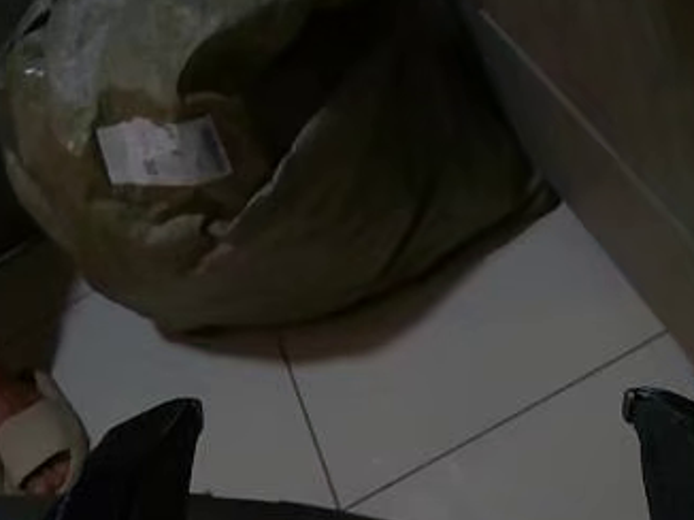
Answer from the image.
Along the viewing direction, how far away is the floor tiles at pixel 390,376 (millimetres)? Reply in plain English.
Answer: Close to 928mm.
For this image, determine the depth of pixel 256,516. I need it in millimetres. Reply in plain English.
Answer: Approximately 310mm.
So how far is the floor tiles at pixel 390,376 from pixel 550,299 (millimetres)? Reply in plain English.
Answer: Best guess: 189mm.
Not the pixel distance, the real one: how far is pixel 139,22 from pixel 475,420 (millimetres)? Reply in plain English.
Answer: Somewhere around 498mm.
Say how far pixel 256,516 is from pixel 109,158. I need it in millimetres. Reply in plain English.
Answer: Roughly 596mm in a straight line.
